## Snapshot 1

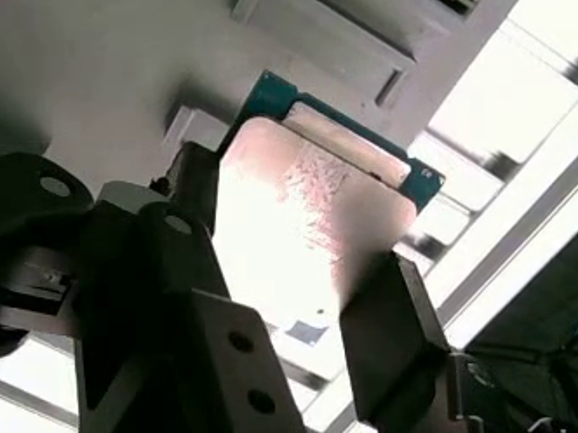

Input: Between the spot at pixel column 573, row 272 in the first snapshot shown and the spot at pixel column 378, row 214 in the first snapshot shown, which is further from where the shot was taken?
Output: The spot at pixel column 573, row 272 in the first snapshot shown
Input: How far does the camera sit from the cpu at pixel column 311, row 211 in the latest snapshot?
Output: 5.9 inches
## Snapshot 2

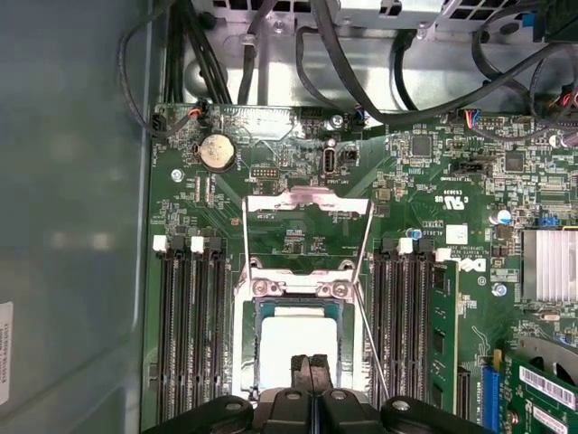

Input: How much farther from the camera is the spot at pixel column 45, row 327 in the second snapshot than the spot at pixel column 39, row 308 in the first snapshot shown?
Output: 0.8 inches
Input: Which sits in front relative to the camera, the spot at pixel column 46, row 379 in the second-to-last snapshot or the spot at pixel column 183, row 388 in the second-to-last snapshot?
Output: The spot at pixel column 183, row 388 in the second-to-last snapshot
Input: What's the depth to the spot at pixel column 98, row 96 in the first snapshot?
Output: 9.1 inches
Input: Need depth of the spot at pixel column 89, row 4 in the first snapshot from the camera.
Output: 8.6 inches
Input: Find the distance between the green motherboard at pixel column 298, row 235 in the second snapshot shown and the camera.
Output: 8.4 inches
